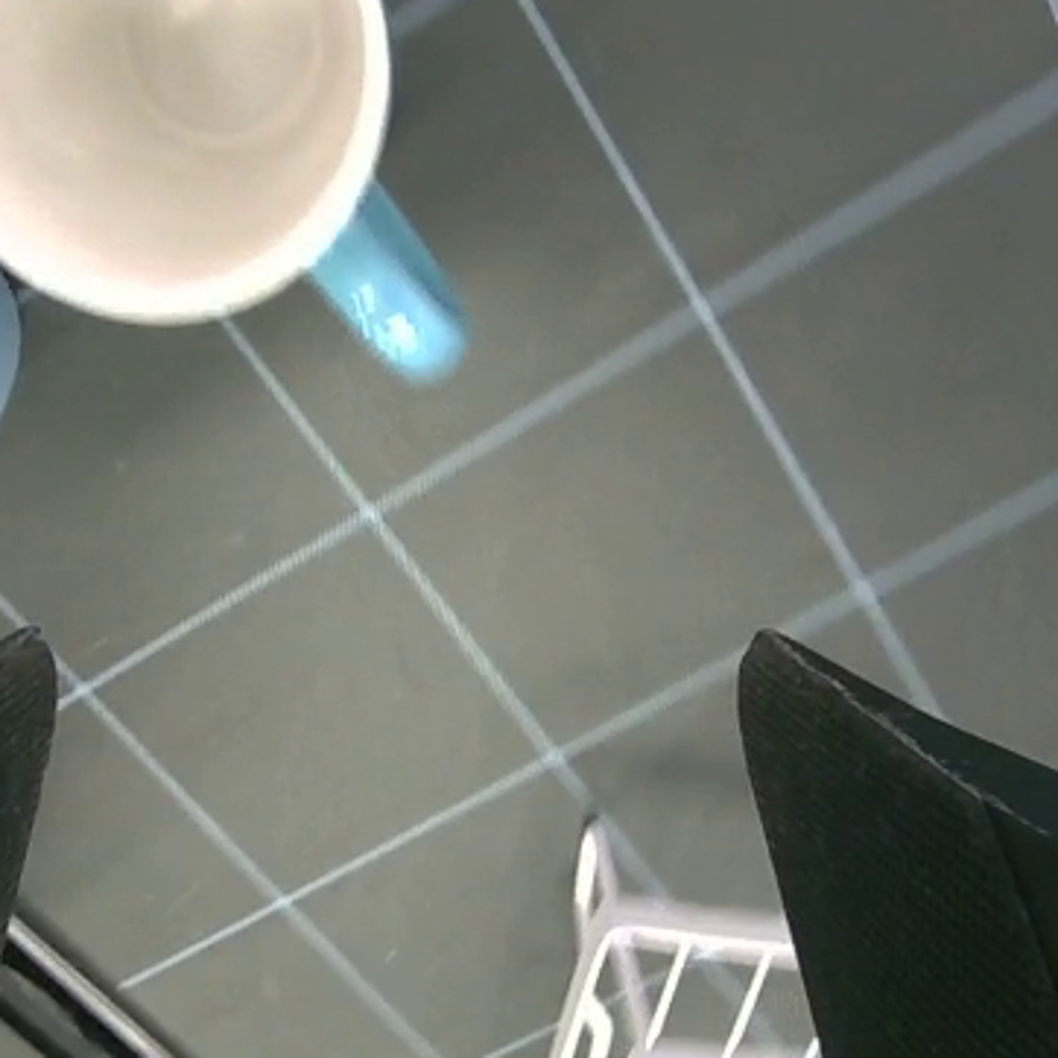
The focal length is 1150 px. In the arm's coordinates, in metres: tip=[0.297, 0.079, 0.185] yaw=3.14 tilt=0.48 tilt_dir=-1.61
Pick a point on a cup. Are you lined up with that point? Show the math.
Cup: pixel (141, 48)
Spot straight below the gripper: (387, 348)
Offset right in the picture ≈ -0.057 m
Offset up in the picture ≈ 0.076 m
Picture right, in the arm's axes = (cos(yaw), sin(yaw)) = (cos(3.14), sin(3.14)) = (-1.000, 0.002)
Picture up, in the arm's axes = (-sin(yaw), cos(yaw)) = (-0.002, -1.000)
Move = offset right · picture right + offset up · picture up = -0.057 · (-1.000, 0.002) + 0.076 · (-0.002, -1.000) = (0.057, -0.076) m
New position = tip + move = (0.297, 0.079) + (0.057, -0.076) = (0.354, 0.003) m
Length of the move = √(0.057² + (-0.076)²) = 0.095 m
Lined up (within 0.02 m)? 0.095 ≥ 0.02, so no
